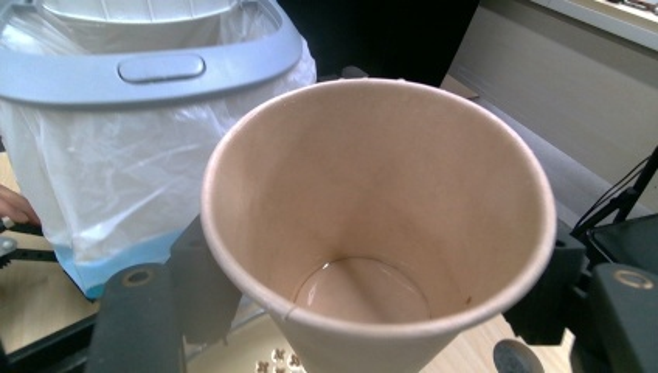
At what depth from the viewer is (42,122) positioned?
157 millimetres

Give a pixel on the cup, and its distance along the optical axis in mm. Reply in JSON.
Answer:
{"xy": [380, 226], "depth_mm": 140}

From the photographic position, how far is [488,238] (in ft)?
0.281

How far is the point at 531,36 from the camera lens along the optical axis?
4.376 feet

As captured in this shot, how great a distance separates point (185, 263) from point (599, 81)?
1.540 meters

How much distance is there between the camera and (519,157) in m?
0.074

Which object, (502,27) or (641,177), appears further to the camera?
(502,27)

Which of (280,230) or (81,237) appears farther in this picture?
(81,237)

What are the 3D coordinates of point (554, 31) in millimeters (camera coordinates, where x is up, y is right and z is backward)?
(579, 850, -1257)

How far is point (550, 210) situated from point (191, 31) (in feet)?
1.061

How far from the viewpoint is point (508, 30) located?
1406 mm

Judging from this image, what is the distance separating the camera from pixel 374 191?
0.126 meters

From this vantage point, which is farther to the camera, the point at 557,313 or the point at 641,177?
the point at 641,177

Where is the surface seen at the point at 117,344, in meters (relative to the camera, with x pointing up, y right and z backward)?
(-0.024, -0.032, -0.050)

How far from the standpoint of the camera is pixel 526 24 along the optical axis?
4.376 ft

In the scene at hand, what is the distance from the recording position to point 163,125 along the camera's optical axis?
0.171 meters

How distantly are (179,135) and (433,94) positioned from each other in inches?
5.43

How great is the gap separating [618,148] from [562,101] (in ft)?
0.841
